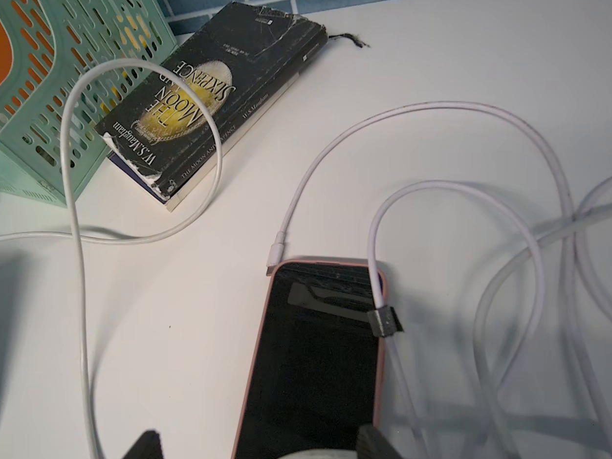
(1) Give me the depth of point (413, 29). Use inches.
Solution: 13.8 in or so.
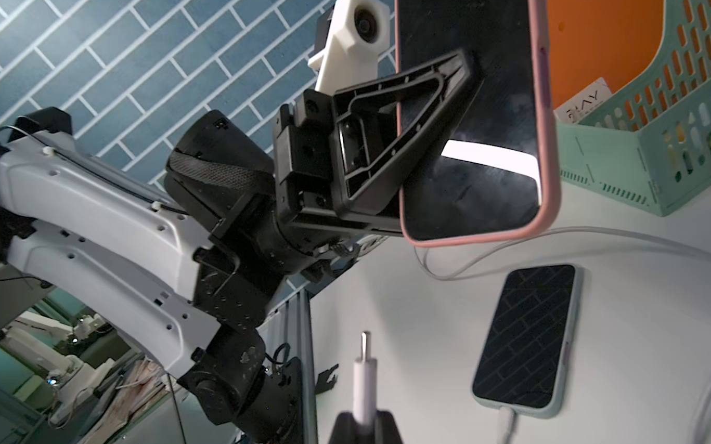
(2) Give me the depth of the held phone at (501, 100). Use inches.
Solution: 5.2 in or so.
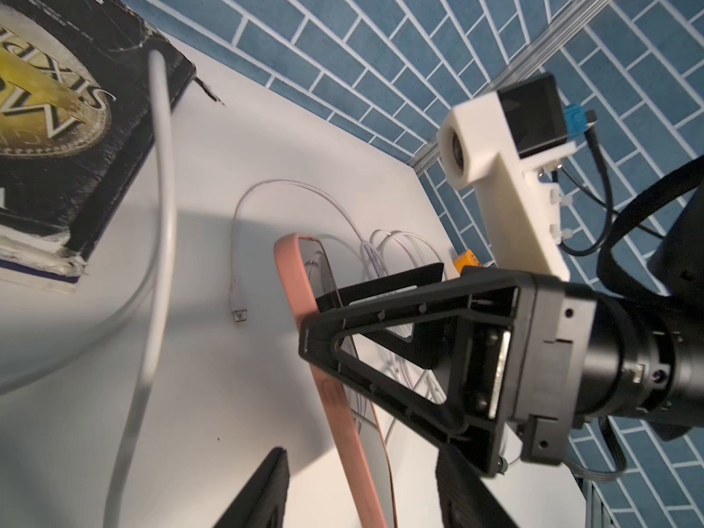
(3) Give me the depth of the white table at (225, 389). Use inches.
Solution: 7.1 in or so.
